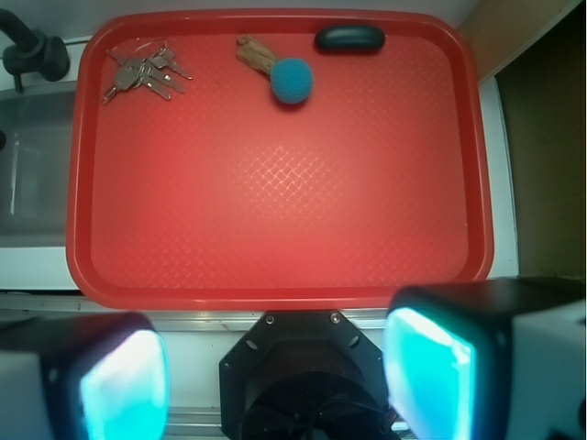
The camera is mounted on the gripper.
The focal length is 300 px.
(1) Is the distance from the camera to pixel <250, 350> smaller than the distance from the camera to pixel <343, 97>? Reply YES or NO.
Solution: YES
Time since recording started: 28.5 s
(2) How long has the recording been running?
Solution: 28.5 seconds
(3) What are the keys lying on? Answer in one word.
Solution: Tray
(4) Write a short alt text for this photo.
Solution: A red tray beside a sink holds a few small items near its far edge, seen from above.
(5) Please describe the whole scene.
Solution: A red tray with a textured surface lies next to a grey sink with a black tap. Near the tray's top edge are a bunch of silver keys, a blue ball touching a piece of brown wood, and a dark rounded object. Black gripper parts with glowing cyan areas show at the bottom of the view.
